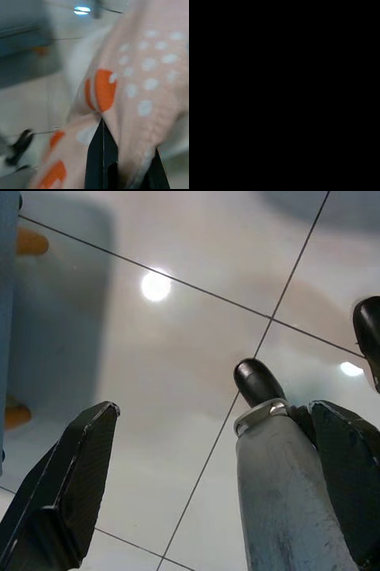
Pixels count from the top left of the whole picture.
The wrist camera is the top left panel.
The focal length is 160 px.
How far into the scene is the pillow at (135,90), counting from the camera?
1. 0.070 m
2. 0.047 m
1.
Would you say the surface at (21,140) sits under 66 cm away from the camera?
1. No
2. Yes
1.
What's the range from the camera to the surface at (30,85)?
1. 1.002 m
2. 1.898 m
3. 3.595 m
1.
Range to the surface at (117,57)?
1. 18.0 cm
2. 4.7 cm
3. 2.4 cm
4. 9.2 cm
4.
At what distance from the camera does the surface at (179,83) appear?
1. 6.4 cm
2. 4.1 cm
1.
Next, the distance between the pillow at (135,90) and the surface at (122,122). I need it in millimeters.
15 mm
